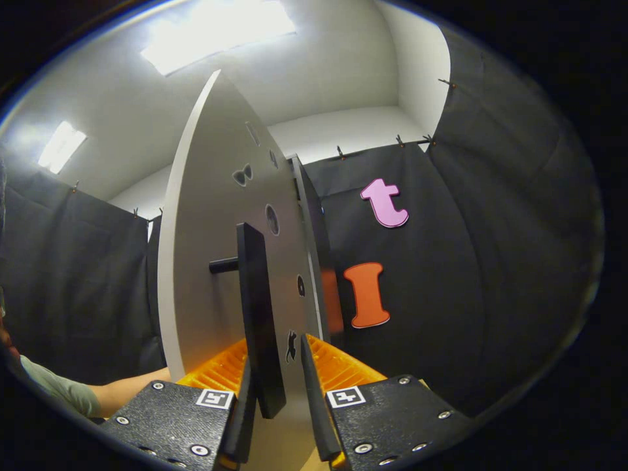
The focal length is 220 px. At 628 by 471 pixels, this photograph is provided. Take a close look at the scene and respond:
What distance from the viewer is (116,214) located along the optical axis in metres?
0.801

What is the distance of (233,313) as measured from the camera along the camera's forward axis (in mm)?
131

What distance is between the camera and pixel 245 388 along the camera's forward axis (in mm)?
70

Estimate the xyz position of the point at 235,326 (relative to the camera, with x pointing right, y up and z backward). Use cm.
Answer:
(-5.3, -7.3, -12.8)

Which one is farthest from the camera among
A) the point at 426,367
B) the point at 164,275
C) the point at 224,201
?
the point at 426,367

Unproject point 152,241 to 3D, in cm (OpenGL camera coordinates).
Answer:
(-87.2, -2.9, -89.3)

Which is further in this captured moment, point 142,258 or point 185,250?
point 142,258

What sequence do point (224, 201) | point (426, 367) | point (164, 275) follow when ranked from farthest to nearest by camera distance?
1. point (426, 367)
2. point (224, 201)
3. point (164, 275)

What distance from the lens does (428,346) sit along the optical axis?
61.8cm

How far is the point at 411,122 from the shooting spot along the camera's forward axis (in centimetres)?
179.8

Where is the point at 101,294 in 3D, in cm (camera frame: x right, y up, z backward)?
(-99.8, -32.2, -57.3)

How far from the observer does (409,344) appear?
64.8 cm

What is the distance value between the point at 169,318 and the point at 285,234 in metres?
0.202

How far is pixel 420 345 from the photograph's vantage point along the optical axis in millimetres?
632

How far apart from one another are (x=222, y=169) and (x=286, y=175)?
22.2 centimetres

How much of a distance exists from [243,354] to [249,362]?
0.055 feet

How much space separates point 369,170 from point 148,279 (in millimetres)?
1271

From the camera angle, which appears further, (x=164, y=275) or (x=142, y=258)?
(x=142, y=258)

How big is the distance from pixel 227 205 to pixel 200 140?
0.072 meters

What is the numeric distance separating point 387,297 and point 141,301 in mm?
1140

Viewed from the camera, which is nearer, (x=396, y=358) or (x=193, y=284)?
(x=193, y=284)

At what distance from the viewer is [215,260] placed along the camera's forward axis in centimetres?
12.7

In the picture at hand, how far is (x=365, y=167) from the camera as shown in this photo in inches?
37.42
